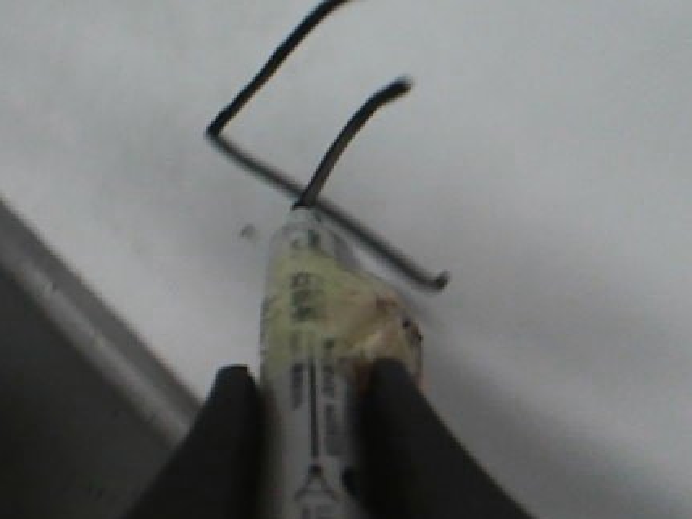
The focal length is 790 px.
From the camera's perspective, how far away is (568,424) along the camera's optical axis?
0.17 meters

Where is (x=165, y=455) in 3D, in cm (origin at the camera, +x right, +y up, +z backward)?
(-4.9, -5.3, -21.6)

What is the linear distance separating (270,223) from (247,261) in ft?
0.04

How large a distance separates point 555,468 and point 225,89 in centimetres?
11.2

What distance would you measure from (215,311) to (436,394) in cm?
6.1

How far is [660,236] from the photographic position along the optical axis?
0.504ft

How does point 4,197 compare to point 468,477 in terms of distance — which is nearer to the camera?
point 468,477

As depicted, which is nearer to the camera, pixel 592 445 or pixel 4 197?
pixel 592 445

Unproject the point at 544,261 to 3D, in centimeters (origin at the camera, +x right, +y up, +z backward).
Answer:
(4.0, 0.0, -16.0)

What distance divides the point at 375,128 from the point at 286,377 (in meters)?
0.08

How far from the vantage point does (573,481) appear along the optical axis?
167 millimetres

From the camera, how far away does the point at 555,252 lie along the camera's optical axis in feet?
0.52

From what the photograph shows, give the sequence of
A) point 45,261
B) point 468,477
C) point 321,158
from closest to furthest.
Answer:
point 468,477 → point 321,158 → point 45,261

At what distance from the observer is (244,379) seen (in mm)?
108

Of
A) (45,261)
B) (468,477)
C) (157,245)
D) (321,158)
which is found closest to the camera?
(468,477)

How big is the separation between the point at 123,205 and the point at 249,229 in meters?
0.04

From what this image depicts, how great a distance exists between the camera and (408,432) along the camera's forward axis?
0.09 meters

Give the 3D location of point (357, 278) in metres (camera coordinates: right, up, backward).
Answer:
(0.002, -0.003, -0.135)

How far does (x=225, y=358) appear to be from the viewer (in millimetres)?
205

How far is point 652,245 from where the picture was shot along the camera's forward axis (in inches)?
6.08

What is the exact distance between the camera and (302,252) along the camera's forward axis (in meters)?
0.14

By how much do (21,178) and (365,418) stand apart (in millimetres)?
167

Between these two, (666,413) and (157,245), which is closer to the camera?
(666,413)
